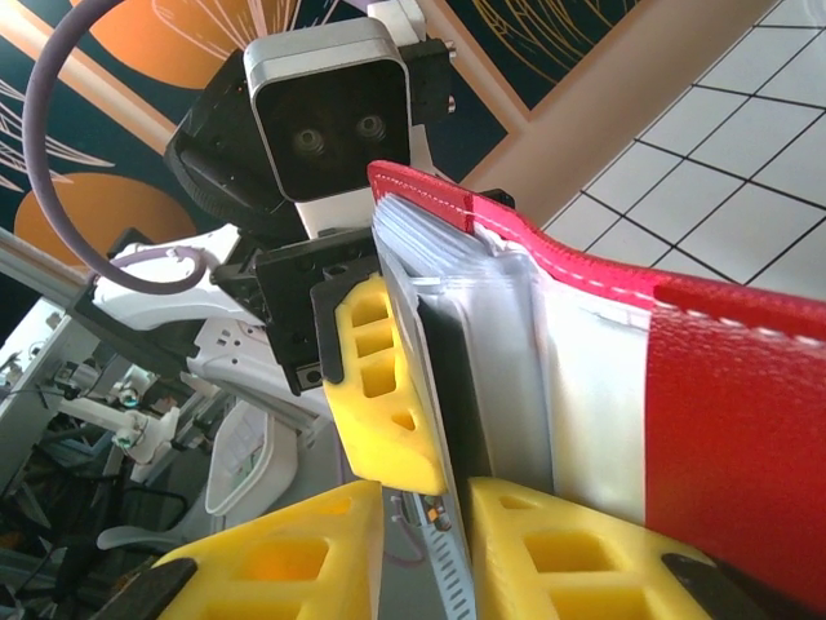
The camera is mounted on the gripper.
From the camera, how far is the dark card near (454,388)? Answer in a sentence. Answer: Its depth is about 90 mm.
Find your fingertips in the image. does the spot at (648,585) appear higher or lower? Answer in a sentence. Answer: In the image, the spot at (648,585) appears lower than the fingertips.
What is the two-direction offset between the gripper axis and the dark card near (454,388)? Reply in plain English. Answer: 5 mm to the right and 21 mm up, then it's aligned.
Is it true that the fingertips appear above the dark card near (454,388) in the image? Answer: No.
